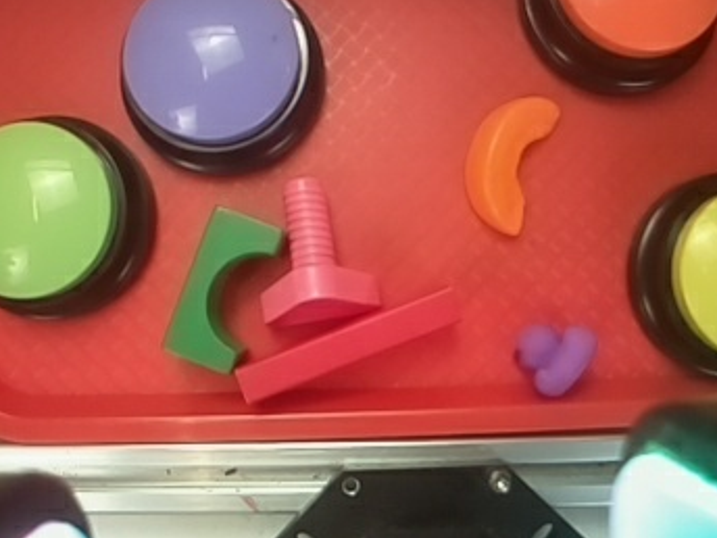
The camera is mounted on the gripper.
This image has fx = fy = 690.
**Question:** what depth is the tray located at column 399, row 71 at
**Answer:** Roughly 30.5 cm

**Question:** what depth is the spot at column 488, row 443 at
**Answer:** Roughly 29.1 cm

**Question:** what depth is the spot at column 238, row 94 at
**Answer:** Roughly 27.3 cm

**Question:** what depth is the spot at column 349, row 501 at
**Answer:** Roughly 27.4 cm

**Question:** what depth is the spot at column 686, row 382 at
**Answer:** Roughly 29.3 cm

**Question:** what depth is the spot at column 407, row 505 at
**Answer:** Roughly 27.2 cm

